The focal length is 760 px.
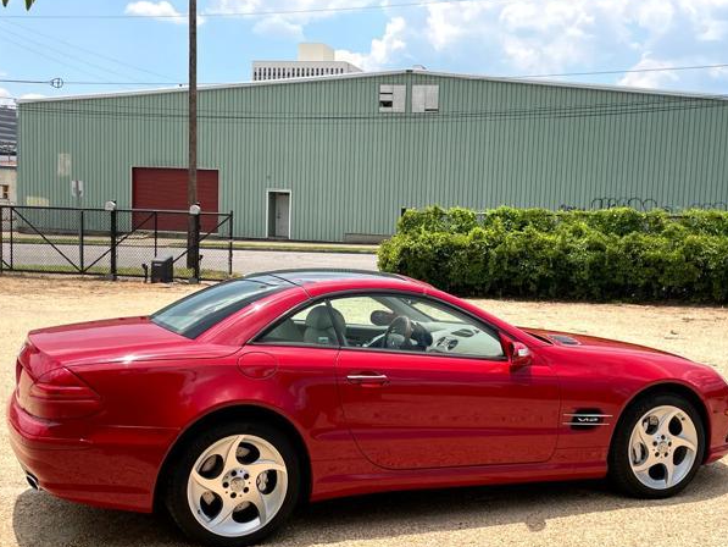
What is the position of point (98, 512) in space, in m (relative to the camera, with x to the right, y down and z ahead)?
(-1.52, 1.36, 4.36)

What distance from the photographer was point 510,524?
4322mm

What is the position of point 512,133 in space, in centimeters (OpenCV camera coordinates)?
(731, -686, 3738)

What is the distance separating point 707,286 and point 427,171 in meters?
23.4

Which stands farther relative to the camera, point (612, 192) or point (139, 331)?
point (612, 192)

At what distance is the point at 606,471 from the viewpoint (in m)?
4.69

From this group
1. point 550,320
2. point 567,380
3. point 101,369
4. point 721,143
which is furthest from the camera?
point 721,143

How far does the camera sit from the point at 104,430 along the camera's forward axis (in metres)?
3.64

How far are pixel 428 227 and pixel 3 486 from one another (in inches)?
507

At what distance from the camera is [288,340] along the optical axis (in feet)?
13.5

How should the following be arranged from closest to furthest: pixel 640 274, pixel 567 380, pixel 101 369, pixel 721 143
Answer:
pixel 101 369, pixel 567 380, pixel 640 274, pixel 721 143

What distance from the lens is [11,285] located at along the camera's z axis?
54.6 ft

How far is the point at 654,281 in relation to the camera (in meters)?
15.6

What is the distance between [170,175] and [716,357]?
115 feet

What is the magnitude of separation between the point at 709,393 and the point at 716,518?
0.79 metres

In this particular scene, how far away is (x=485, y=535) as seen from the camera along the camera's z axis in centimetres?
415

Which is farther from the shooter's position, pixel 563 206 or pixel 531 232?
pixel 563 206

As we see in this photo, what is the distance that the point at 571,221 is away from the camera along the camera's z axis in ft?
55.3

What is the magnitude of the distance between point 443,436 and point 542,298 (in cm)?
1213

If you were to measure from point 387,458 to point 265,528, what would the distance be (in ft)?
2.43

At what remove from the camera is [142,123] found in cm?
4055

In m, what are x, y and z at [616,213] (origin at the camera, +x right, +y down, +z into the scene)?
(5.53, -1.32, 16.64)
